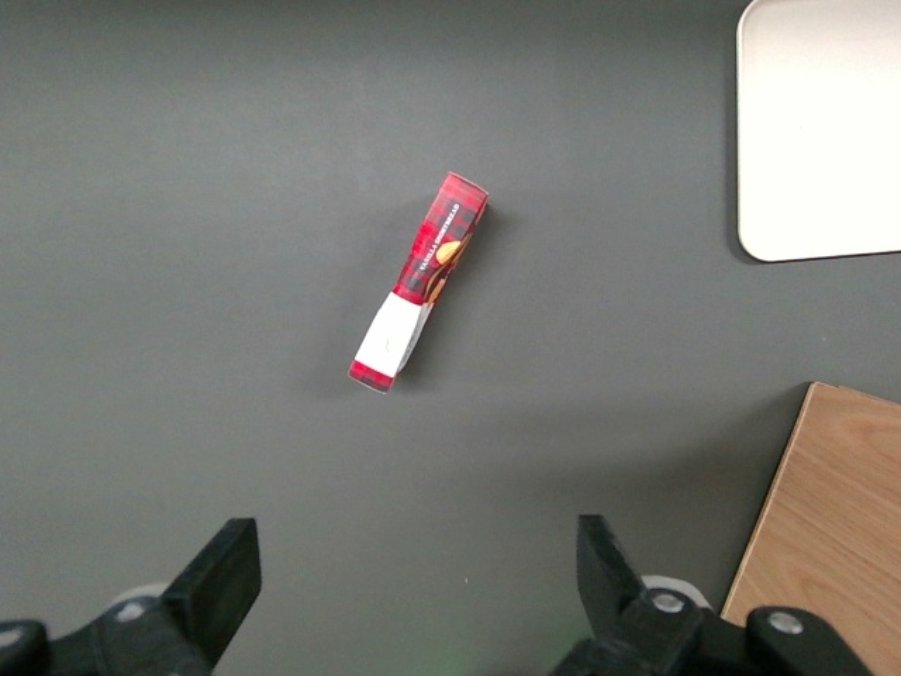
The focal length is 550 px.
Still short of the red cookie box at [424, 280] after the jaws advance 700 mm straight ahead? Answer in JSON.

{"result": false}

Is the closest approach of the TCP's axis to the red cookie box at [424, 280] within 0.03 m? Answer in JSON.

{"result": false}

